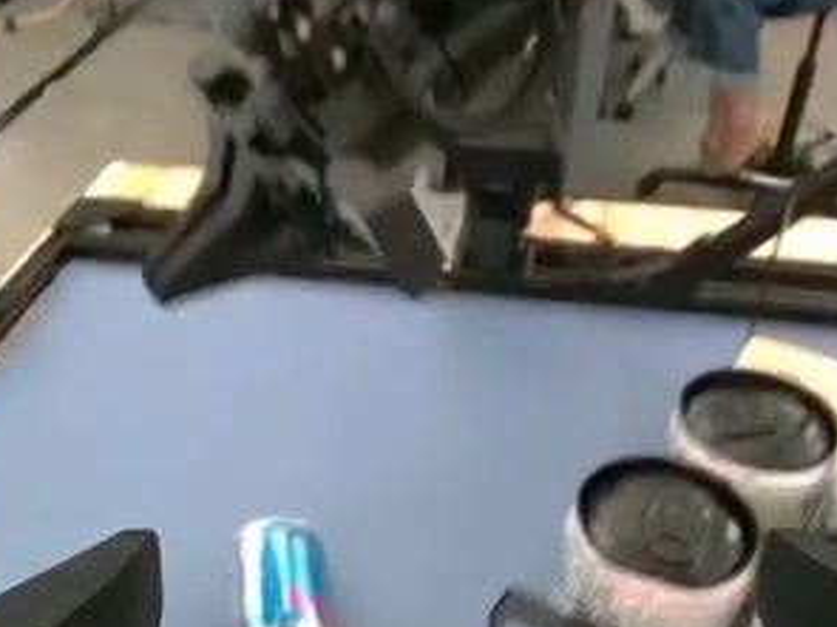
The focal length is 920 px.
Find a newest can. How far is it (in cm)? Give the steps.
Location: (750, 429)
Edges: (680, 406), (827, 480)
Size in the image = sqrt((827 - 680)^2 + (480 - 406)^2) = 165 px
Actual size: about 5.2 cm
Distance from the camera = focal length * actual size / size in the image = 920 * 5.2 / 165 = 29.0 cm
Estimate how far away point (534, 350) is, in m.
0.71
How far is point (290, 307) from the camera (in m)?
0.75
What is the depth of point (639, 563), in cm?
26.4
